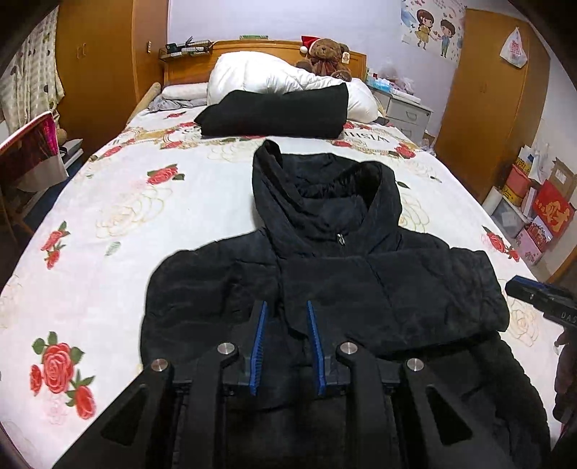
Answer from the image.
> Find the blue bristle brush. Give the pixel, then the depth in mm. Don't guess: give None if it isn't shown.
None
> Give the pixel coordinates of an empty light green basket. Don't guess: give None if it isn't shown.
None
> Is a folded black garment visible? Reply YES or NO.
YES
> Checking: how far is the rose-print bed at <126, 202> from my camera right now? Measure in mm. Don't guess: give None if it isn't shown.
403 mm
